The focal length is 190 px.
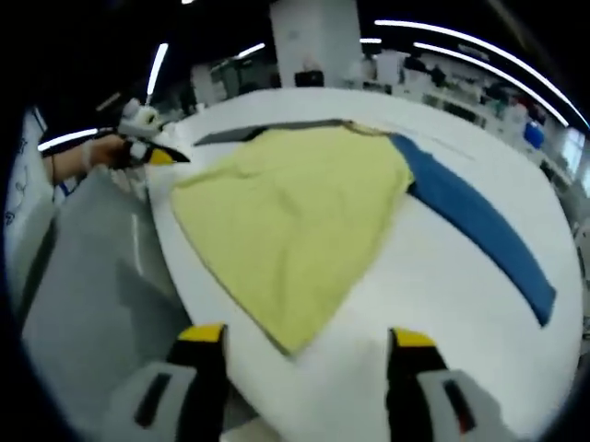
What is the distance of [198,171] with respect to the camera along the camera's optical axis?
13.59 inches

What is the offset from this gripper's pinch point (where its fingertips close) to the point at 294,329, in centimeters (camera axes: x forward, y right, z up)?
(1.1, -1.8, -1.6)

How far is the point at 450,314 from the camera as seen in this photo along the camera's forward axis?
0.125 metres

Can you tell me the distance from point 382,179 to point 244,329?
0.249 m

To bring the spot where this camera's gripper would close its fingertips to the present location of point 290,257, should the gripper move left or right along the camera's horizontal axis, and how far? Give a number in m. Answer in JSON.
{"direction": "left", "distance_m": 0.023}

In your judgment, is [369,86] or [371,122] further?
[369,86]

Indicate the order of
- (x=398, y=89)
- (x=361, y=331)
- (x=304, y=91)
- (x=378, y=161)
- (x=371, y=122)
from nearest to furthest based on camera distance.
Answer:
(x=361, y=331) < (x=378, y=161) < (x=371, y=122) < (x=304, y=91) < (x=398, y=89)

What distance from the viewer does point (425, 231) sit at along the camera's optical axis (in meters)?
0.187

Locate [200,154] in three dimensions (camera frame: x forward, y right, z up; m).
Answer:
(0.422, -0.270, 0.219)

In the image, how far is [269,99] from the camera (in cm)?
88.0

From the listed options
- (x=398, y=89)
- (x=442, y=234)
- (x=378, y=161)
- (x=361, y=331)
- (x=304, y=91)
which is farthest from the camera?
(x=398, y=89)

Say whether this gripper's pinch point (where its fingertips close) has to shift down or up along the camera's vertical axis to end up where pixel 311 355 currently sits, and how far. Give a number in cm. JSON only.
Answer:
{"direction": "down", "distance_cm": 3.3}

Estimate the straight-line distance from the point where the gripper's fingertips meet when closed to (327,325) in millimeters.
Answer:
20

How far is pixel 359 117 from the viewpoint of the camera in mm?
472

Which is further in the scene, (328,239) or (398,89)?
(398,89)

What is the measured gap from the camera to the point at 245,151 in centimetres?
36.7

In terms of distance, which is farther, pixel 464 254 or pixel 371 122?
pixel 371 122

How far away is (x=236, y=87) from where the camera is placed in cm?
391.0

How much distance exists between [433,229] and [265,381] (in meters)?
0.226

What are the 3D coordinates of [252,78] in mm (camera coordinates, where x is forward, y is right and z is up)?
(3776, -1388, 4297)

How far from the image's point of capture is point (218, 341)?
8.5 cm

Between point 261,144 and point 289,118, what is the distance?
0.717 feet

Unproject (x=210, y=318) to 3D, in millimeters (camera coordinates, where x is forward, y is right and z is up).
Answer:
(151, -84, -73)

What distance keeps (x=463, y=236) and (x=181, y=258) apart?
13.50 inches

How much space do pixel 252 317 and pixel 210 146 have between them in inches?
19.04

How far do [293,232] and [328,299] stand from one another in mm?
83

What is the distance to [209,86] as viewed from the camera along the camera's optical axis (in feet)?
11.824
